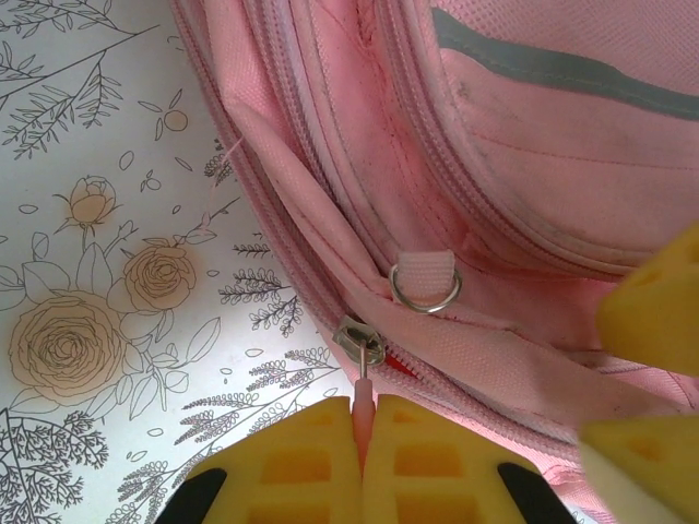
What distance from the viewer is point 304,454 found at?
0.231 ft

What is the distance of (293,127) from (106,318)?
0.385ft

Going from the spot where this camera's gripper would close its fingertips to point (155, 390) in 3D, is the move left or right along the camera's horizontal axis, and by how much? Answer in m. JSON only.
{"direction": "left", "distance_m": 0.079}

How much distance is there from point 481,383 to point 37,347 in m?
0.161

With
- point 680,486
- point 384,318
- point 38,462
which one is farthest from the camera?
point 38,462

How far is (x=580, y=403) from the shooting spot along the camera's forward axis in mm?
87

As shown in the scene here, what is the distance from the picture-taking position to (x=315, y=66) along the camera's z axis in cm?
9.6

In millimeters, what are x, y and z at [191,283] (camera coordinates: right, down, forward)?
(-65, 8, 172)

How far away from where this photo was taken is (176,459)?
16.5 cm

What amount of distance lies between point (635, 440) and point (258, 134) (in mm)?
92

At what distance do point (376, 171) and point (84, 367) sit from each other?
138 millimetres

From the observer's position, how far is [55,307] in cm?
16.0

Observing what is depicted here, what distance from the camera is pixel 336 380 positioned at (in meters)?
0.183

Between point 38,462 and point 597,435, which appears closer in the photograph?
point 597,435

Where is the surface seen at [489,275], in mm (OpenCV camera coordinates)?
(36, 3, 112)

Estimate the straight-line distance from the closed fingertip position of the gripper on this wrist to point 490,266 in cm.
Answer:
5.0

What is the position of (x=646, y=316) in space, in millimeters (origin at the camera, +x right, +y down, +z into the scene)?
(65, 12, 94)

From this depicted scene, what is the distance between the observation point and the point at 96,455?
0.159 metres

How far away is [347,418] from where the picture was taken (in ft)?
0.264

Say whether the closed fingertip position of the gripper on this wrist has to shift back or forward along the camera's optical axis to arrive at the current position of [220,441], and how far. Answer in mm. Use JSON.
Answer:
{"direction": "forward", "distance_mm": 76}

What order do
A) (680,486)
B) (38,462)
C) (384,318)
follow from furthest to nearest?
(38,462) → (384,318) → (680,486)

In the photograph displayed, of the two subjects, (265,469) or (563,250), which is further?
(563,250)

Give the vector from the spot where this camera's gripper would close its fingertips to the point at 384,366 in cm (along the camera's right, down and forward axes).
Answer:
(0.6, -0.9, 1.0)

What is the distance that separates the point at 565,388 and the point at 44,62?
0.210 metres

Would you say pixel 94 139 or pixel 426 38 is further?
pixel 94 139

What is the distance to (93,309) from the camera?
0.534ft

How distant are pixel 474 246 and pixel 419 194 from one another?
0.062ft
